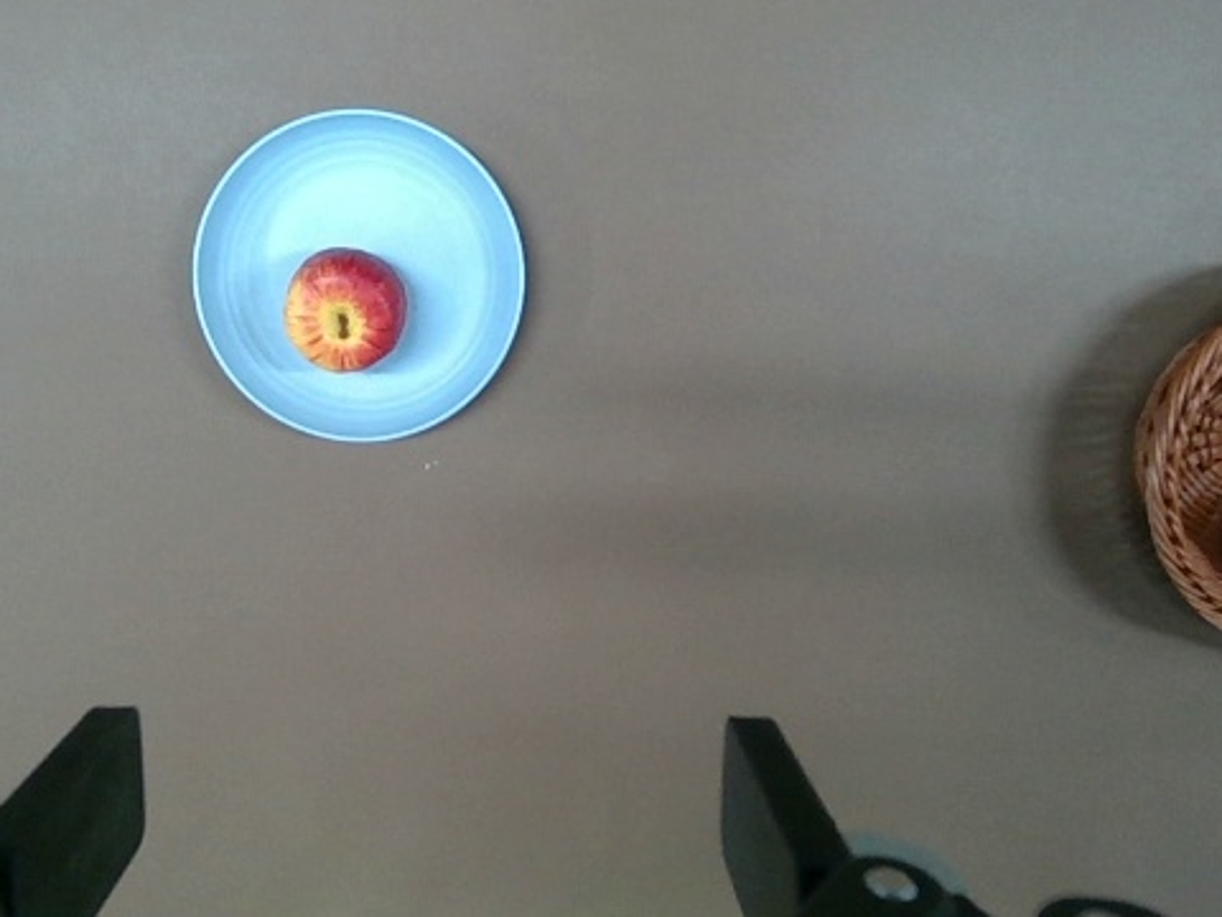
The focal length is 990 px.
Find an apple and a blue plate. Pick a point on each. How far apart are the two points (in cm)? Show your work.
Apple: at (344, 299), depth ~ 55.5 cm
Blue plate: at (367, 179), depth ~ 60.0 cm
Offset in the image plane ~ 7.8 cm
Depth offset = 60.0 - 55.5 = 4.5 cm
Total distance = sqrt(offset in the image plane**2 + depth offset**2) = sqrt(7.8**2 + 4.5**2) = 9.0 cm
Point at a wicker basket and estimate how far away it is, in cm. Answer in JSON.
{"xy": [1210, 441], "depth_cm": 62.3}
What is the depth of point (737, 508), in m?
0.64
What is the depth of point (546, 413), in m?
0.63
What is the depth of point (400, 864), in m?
0.68
